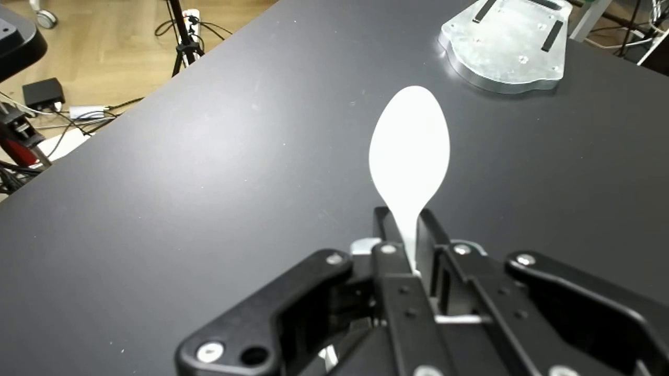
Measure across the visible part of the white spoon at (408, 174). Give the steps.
Actual size ≈ 3.2 cm
Opposite edges: (369, 162), (439, 185)
Size in the image = √((439 − 369)² + (185 − 162)²) = 74 px
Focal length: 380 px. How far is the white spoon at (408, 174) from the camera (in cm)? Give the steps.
Depth = focal length × actual size ÷ size in the image = 380 × 3.2 ÷ 74 = 16.4 cm
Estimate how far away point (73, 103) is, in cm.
135.4
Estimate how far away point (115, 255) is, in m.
0.372
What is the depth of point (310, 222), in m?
0.408
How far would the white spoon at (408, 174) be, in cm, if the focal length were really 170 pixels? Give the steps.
Depth = focal length × actual size ÷ size in the image = 170 × 3.2 ÷ 74 = 7.4 cm
